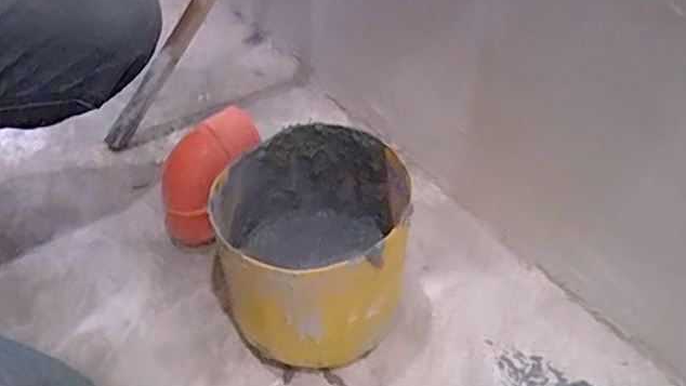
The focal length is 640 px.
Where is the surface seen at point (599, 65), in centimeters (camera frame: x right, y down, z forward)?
(19.3, -9.6, 47.7)

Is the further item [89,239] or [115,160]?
[115,160]

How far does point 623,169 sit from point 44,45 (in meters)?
0.488

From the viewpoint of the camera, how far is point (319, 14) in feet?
2.692

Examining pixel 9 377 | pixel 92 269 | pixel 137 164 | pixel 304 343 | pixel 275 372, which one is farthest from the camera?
pixel 137 164

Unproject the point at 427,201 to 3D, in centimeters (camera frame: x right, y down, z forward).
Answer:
(9.7, 1.0, 72.8)

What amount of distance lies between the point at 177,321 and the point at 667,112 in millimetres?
470

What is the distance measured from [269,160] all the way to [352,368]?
204 mm

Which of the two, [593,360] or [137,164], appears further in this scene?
[137,164]

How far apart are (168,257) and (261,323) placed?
0.184 metres

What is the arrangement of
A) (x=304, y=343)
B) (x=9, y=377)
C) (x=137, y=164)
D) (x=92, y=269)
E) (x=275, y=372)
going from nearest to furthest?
(x=9, y=377) → (x=304, y=343) → (x=275, y=372) → (x=92, y=269) → (x=137, y=164)

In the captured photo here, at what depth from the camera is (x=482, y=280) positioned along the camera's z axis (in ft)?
2.154

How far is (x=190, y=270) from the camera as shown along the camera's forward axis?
65.0 cm

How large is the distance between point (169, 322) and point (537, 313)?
359 millimetres

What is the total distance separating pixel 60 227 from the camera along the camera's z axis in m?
0.687

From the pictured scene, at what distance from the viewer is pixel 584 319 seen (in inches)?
24.36

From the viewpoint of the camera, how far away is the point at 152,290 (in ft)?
2.080

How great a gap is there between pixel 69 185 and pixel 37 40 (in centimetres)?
32.1

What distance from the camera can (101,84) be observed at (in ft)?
1.622

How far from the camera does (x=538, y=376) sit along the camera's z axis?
0.586 meters

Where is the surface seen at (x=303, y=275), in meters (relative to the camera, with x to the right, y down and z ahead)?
(-0.028, 0.059, 0.454)

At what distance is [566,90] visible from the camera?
1.747 feet
